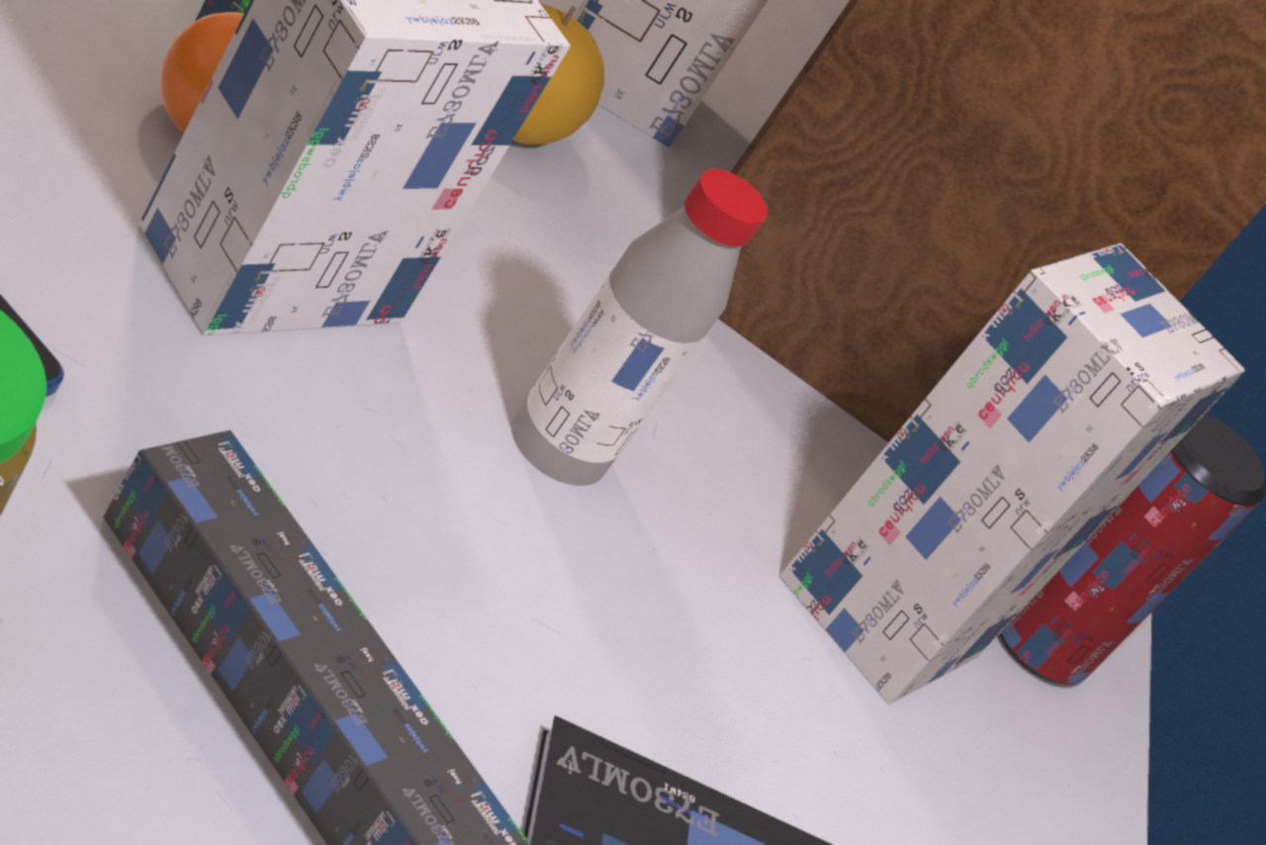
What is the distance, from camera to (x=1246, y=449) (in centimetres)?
99.4

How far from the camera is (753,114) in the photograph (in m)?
1.271

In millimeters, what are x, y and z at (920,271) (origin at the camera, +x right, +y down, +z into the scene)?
(132, -69, 1064)

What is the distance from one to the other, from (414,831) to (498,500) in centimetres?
21.9

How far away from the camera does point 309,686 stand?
766mm

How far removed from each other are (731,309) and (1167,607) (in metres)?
1.702

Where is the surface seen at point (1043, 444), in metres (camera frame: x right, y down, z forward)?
(0.160, 0.009, 0.901)

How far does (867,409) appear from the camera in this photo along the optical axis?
43.60 inches

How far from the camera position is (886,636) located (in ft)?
3.173

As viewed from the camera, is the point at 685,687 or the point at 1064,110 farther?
the point at 1064,110

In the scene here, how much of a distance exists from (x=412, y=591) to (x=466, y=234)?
0.233m

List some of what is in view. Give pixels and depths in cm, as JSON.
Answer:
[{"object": "can", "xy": [1138, 554], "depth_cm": 98.9}]

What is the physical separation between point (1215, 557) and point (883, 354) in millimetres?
1836

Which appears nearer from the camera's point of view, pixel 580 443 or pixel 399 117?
pixel 399 117

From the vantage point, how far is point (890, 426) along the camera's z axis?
3.634ft

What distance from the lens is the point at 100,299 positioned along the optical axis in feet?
2.965

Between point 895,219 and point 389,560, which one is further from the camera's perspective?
point 895,219

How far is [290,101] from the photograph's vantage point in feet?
2.835
